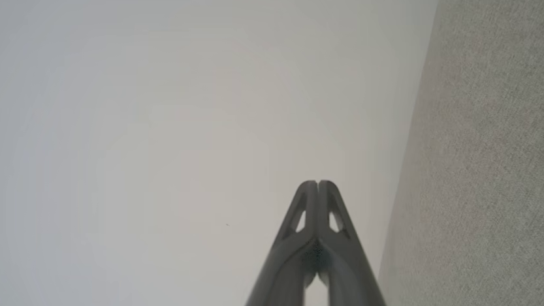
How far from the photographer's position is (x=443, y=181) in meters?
0.25

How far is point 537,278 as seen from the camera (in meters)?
0.15

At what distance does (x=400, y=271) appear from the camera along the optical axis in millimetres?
370

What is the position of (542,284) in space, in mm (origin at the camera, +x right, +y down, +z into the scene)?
(138, 68, 144)

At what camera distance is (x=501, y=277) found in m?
0.17

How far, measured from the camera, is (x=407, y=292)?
33.9 centimetres

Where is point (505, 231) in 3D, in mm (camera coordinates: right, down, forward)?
(138, 47, 173)

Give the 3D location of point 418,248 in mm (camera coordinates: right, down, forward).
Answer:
(148, 97, 307)

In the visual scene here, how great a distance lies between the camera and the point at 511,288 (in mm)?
167

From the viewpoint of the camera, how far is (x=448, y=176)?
24.5cm

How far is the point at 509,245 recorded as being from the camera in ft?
0.55

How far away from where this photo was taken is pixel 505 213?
17.3 centimetres
